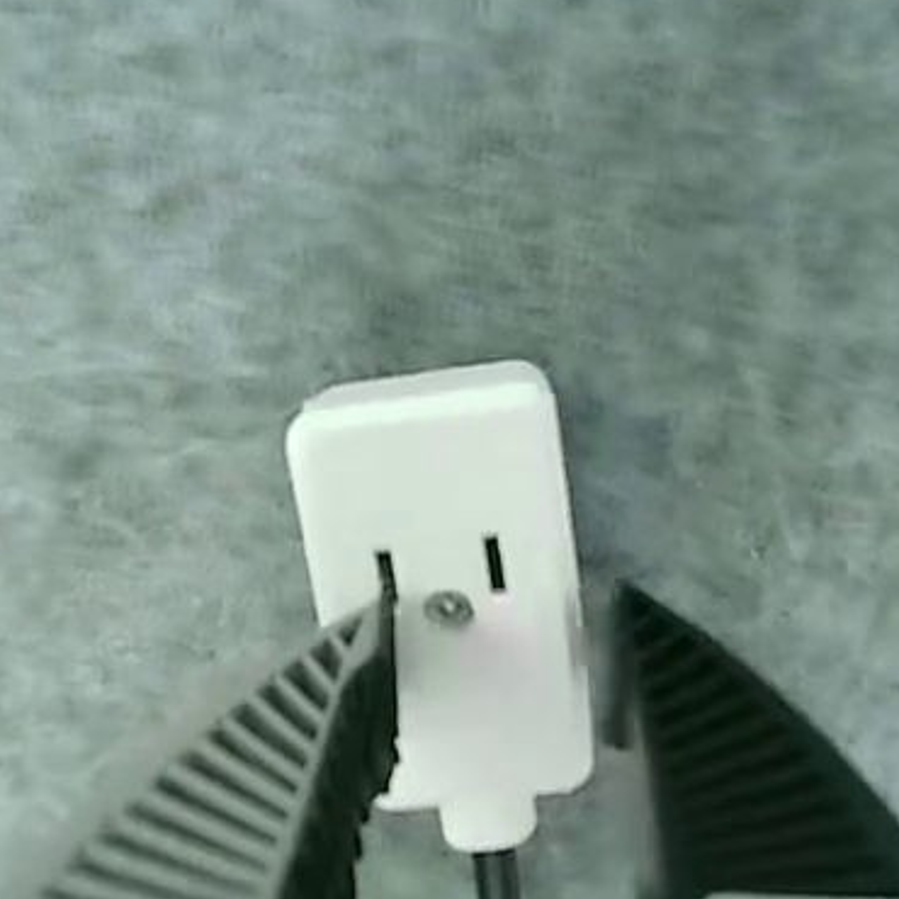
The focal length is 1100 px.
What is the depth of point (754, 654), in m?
0.14
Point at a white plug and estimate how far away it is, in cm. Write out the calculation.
Pixel: (431, 482)
Edges: (414, 374), (484, 850)
Span in the image = sqrt((484 - 414)^2 + (850 - 374)^2) = 481 px
Physical span: about 5.4 cm
Depth = focal length * physical span / span in the image = 1100 * 5.4 / 481 = 12.3 cm
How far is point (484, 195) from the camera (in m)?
0.13
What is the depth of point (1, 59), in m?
0.12
